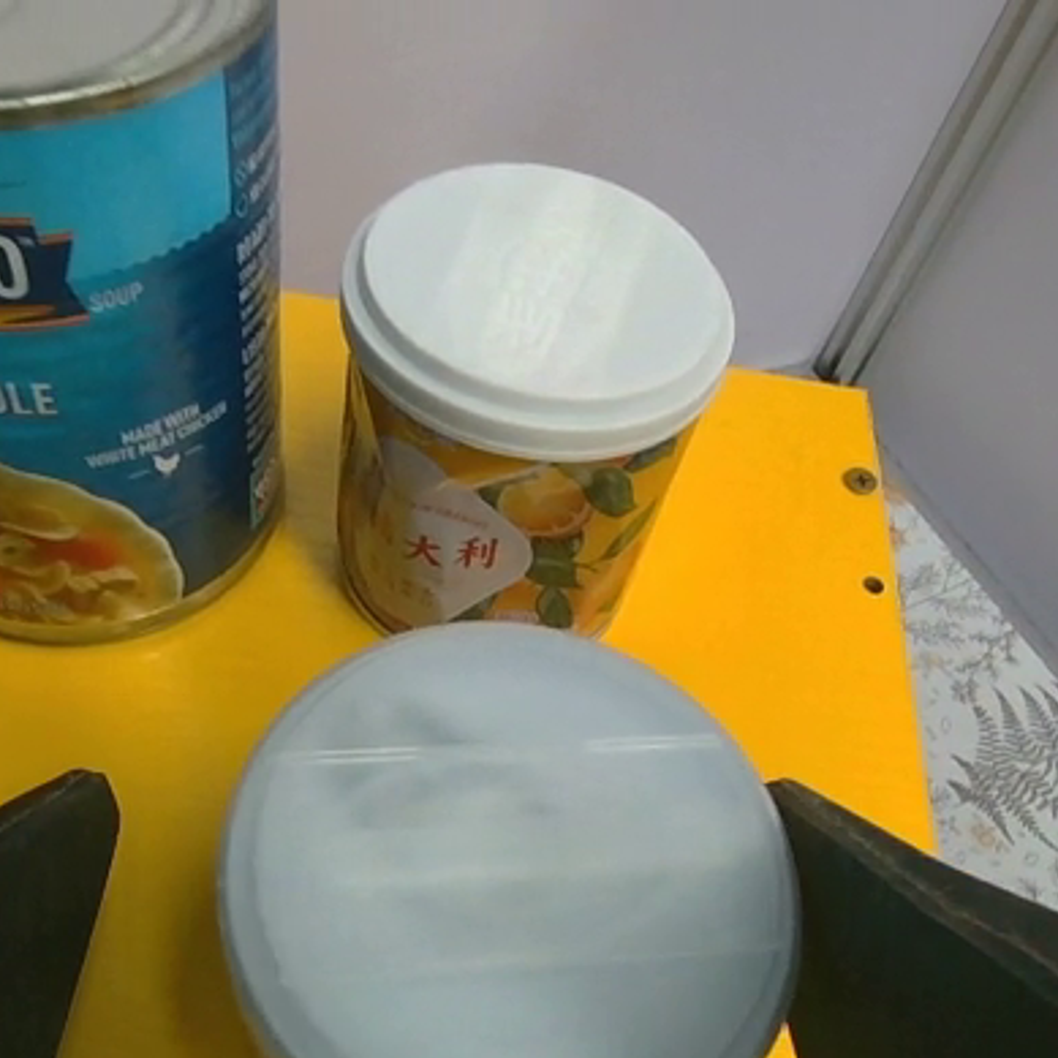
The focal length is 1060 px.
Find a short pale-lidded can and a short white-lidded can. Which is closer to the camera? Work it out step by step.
Short pale-lidded can: at (537, 319), depth ≈ 16.8 cm
Short white-lidded can: at (512, 917), depth ≈ 11.7 cm
Compare the depths: 11.7 < 16.8
Closer: short white-lidded can
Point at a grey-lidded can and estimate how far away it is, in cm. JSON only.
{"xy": [6, 205], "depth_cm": 13.2}
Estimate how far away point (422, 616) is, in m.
0.208
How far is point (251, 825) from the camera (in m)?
0.122
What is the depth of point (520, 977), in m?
0.114
